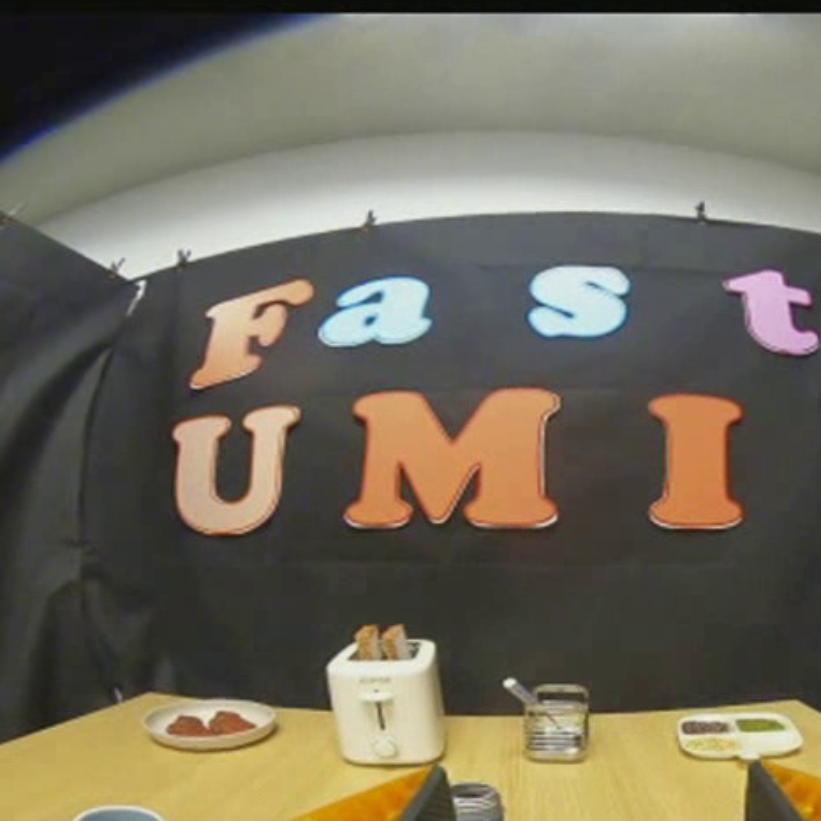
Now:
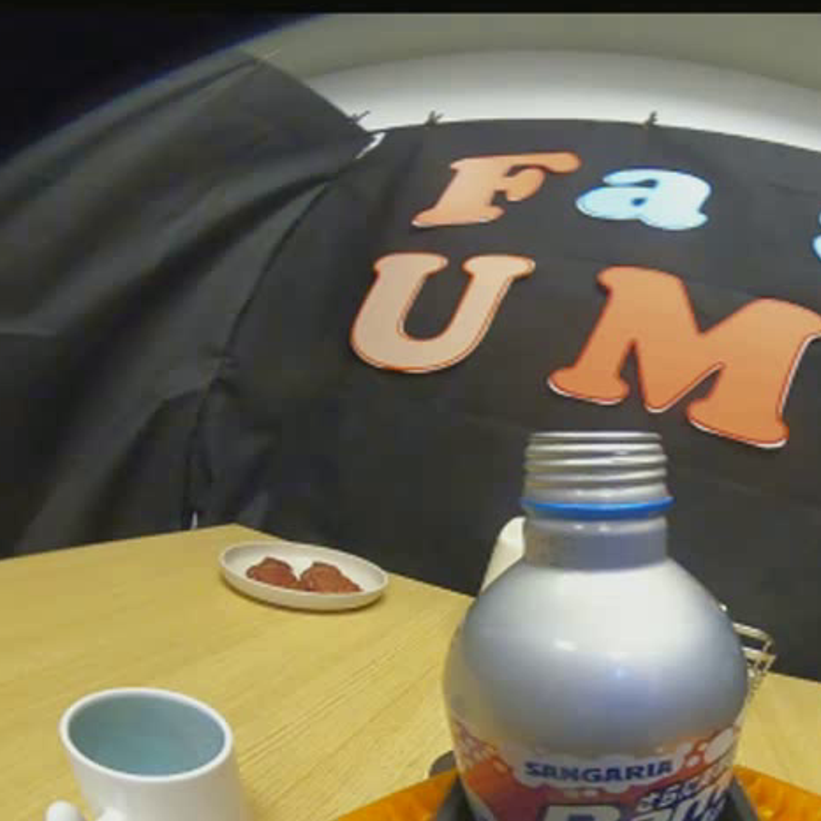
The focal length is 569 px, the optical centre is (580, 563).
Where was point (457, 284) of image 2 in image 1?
[243, 443]
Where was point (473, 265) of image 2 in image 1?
[250, 421]
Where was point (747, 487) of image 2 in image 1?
[539, 565]
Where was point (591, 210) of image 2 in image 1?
[332, 340]
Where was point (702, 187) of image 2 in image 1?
[421, 289]
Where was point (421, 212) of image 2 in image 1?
[195, 372]
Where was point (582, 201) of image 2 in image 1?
[323, 332]
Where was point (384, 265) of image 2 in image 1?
[180, 434]
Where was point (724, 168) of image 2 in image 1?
[438, 260]
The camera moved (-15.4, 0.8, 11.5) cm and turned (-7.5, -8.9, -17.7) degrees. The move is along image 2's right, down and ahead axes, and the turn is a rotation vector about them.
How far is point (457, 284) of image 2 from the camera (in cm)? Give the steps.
In image 1: (243, 443)
Lens distortion: too large to triangulate
Estimated depth ≈ 86.2 cm
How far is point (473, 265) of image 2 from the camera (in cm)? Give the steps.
In image 1: (250, 421)
Lens distortion: too large to triangulate
Estimated depth ≈ 85.2 cm
